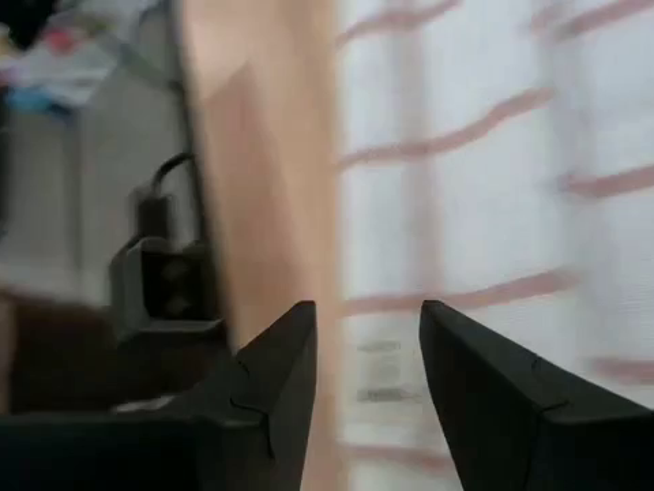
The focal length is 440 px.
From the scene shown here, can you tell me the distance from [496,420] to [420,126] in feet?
0.450

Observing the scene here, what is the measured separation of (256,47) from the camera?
259mm

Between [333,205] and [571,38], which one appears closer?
[571,38]

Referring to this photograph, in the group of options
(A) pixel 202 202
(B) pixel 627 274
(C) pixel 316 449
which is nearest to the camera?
(B) pixel 627 274

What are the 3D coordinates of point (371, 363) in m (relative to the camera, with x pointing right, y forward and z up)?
(0.018, 0.177, -0.047)

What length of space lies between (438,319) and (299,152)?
0.489ft

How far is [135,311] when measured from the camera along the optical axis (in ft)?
0.669

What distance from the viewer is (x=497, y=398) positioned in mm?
67

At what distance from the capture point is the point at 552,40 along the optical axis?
6.05 inches

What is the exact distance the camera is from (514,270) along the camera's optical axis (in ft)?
0.489

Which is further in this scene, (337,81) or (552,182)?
(337,81)

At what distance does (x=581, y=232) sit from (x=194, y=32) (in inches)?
10.99

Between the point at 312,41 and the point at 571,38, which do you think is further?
the point at 312,41

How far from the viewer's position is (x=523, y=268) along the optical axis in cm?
14.7

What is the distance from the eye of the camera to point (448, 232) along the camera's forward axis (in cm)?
16.6

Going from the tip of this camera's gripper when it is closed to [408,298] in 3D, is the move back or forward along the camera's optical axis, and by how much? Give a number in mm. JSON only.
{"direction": "forward", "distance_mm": 63}

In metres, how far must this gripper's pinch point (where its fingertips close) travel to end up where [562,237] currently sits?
0.075

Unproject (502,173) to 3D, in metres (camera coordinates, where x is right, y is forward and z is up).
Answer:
(0.063, 0.157, 0.026)

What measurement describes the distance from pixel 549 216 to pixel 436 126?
0.058 metres

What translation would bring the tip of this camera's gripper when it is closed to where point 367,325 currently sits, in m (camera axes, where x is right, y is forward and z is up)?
(0.004, 0.072, -0.014)

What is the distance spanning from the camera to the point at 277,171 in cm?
22.9

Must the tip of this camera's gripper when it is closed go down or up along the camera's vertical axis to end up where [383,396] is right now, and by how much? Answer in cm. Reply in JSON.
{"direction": "down", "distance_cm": 4.0}

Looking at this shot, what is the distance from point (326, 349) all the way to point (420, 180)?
8.2 cm

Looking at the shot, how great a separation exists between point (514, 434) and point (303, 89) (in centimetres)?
20.1

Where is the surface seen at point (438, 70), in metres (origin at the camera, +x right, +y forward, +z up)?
(0.046, 0.181, 0.072)

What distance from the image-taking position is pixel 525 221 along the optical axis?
0.149m

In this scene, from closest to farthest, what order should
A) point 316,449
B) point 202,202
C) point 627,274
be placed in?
point 627,274 → point 316,449 → point 202,202
